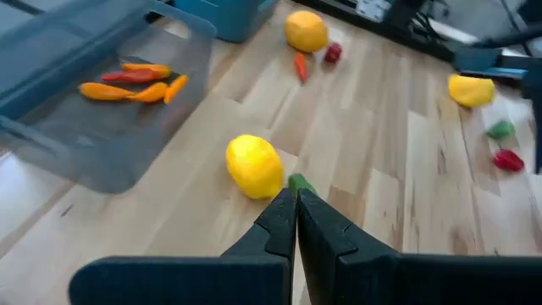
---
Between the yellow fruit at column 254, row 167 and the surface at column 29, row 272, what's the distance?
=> 7.2 inches
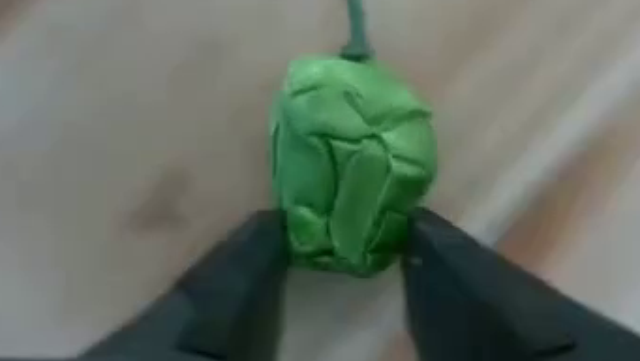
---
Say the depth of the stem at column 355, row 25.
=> 4.1 inches
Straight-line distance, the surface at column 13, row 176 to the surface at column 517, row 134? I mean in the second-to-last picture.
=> 26.1 inches
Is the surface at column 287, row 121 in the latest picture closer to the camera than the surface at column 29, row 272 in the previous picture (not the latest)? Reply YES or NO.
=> YES
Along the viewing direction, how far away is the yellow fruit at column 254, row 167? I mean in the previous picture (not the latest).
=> 9.6 inches
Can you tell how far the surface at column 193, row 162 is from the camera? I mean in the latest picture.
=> 4.1 inches
